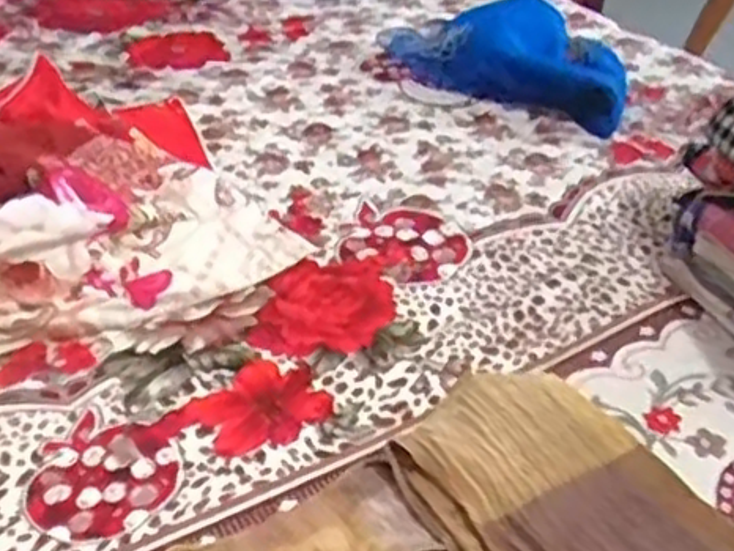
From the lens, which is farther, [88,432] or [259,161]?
[259,161]

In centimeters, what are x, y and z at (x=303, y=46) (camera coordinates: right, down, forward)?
(-7.2, -25.8, 104.9)

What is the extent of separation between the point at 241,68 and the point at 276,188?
247mm

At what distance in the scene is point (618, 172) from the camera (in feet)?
2.71

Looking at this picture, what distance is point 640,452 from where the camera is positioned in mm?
534

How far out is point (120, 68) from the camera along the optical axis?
0.99 m

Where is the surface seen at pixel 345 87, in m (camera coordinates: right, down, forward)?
(-0.022, -0.197, 0.971)

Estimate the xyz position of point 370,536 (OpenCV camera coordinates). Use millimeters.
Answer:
(2, 141, 490)

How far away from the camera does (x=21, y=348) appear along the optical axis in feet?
2.06

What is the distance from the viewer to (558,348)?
2.079ft

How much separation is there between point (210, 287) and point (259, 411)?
13.6 centimetres

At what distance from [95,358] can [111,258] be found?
86mm

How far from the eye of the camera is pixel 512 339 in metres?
0.64

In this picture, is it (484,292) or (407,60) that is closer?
(484,292)

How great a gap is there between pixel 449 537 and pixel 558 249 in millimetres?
315

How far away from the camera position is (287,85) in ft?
3.21

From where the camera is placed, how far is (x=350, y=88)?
3.175ft

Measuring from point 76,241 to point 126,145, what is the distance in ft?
0.61

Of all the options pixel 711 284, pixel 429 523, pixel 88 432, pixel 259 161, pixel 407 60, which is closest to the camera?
pixel 429 523

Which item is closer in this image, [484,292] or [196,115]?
[484,292]

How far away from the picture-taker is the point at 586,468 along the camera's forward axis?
0.53m

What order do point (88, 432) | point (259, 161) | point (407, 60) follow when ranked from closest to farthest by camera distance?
1. point (88, 432)
2. point (259, 161)
3. point (407, 60)

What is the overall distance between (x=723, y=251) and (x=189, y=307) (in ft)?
1.27
